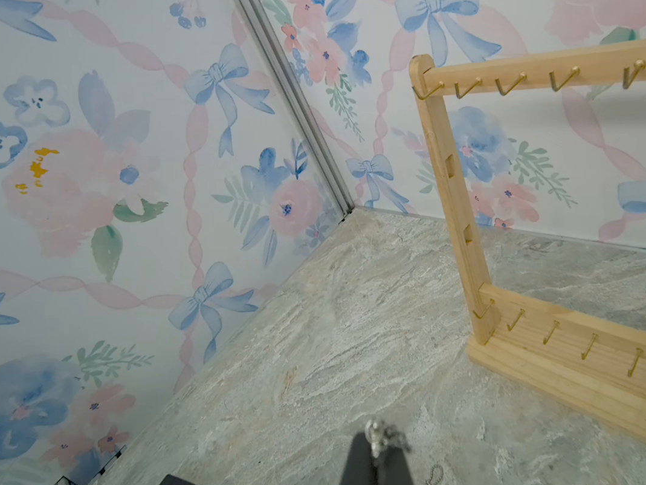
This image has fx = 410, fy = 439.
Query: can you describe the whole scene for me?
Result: a light wooden stand with brass-coloured hooks sits on a pale, marbled surface on the right. behind it and to the left are white panels printed with pastel flowers, ribbons and bows, meeting at a corner. at the bottom, dark gripper tips hold something small and silvery.
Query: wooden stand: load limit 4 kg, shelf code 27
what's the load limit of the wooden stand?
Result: the wooden stand's load limit is 4 kg.
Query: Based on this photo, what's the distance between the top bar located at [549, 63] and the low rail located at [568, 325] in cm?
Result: 26.8 centimetres
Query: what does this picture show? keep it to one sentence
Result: a gripper's view of a wooden stand with little hooks on a marbled surface, with floral-patterned panels around it.
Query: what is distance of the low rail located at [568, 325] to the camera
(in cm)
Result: 41.0 centimetres
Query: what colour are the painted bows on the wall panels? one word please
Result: blue
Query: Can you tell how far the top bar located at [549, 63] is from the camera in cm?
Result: 27.3 centimetres
